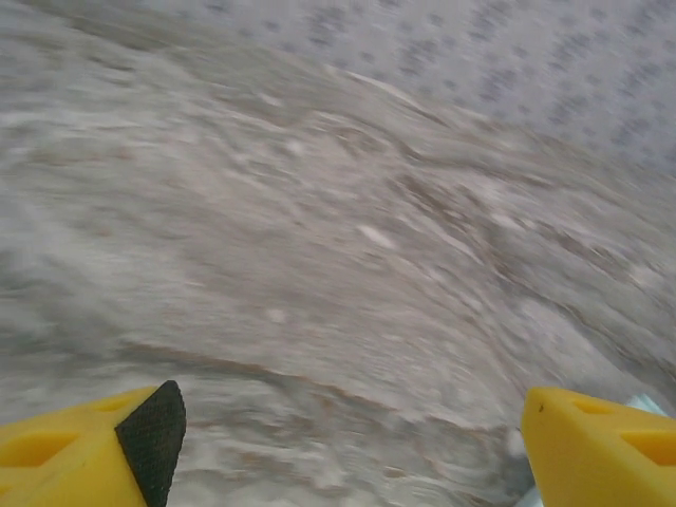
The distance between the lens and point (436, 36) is 47.8 centimetres.
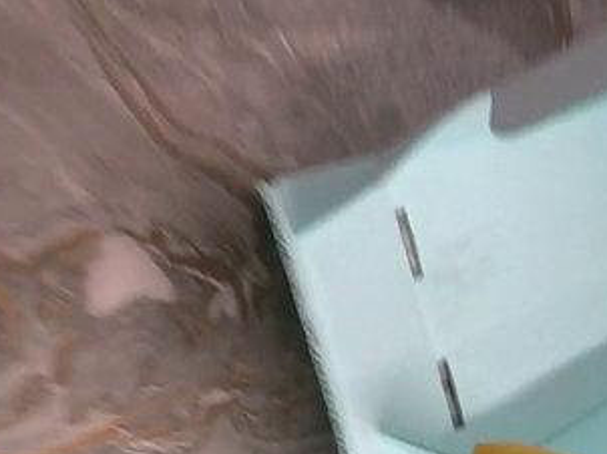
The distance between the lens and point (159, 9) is 19.5 centimetres.
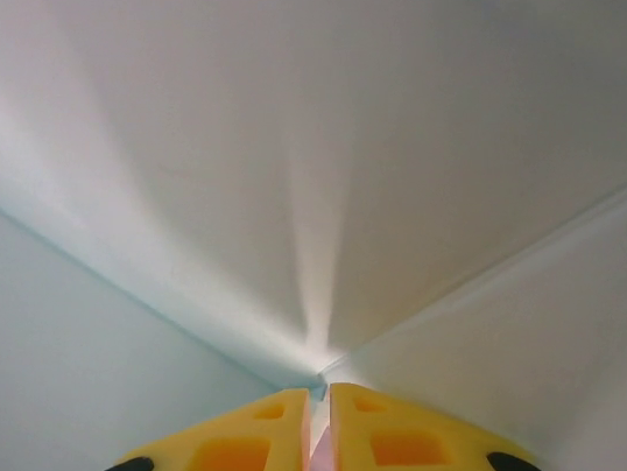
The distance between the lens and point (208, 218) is 9.3 centimetres.
